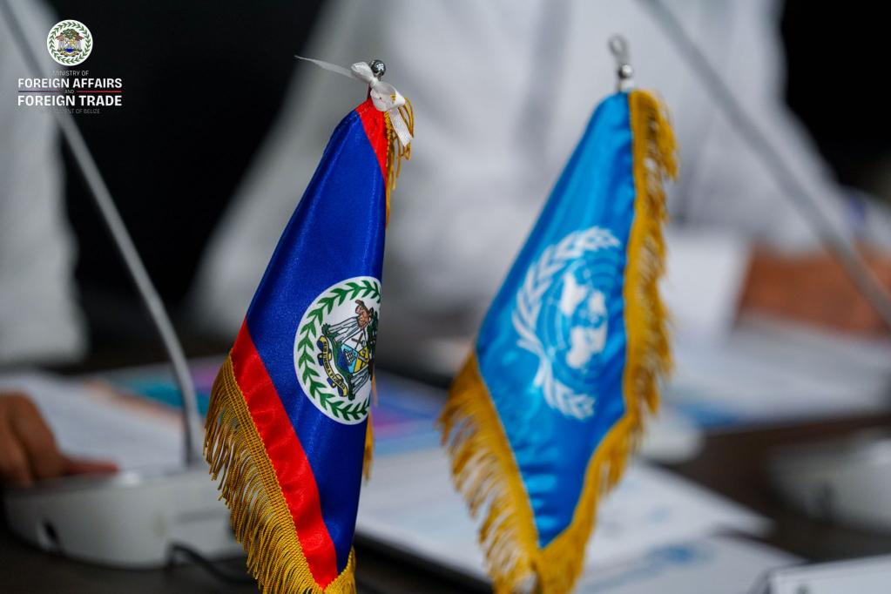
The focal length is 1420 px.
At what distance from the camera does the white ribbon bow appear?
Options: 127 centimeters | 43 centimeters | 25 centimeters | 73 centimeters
43 centimeters
